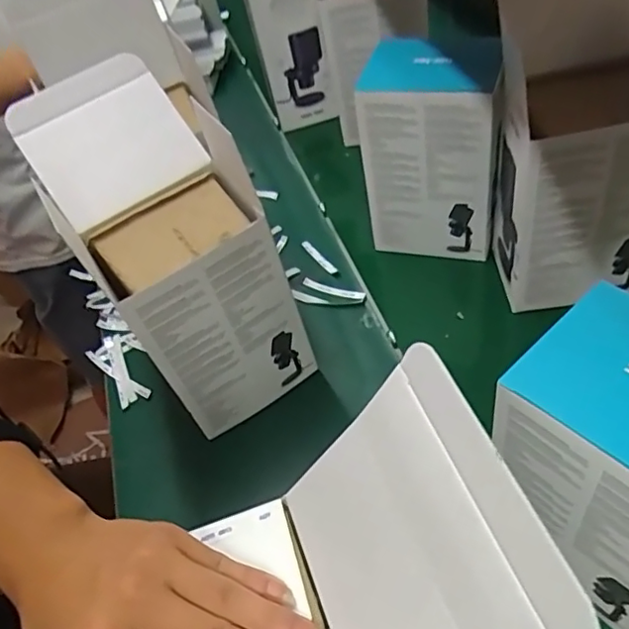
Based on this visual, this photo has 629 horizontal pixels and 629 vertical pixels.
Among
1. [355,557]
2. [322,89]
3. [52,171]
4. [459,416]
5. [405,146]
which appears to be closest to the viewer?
[459,416]

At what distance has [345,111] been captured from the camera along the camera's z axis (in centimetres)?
99.4

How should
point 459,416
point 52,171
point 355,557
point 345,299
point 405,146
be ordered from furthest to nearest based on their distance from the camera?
point 345,299 > point 405,146 > point 52,171 > point 355,557 > point 459,416

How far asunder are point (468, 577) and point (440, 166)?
53.2 centimetres

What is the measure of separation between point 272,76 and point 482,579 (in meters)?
0.939

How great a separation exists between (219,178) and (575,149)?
33.0 centimetres

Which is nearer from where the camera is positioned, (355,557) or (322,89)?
(355,557)

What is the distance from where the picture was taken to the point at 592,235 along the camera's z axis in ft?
2.013

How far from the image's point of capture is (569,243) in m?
0.616

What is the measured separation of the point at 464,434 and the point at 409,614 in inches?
3.44

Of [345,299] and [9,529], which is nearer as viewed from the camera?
[9,529]

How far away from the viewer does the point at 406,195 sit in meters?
0.724

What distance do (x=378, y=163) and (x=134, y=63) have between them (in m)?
0.288

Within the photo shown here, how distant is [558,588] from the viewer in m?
0.189

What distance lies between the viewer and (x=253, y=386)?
0.635 metres

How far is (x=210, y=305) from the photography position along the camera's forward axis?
53.0cm

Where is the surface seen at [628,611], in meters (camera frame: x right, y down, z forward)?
(0.233, 0.221, 0.417)

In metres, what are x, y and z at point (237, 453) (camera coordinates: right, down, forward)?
(-0.086, 0.155, 0.643)

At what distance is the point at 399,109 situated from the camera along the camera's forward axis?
2.104 feet

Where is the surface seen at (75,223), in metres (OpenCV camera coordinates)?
(-0.221, -0.084, 0.550)

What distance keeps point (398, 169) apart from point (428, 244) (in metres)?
0.114

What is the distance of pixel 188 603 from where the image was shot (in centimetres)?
27.3

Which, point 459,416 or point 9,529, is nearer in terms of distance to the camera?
point 459,416
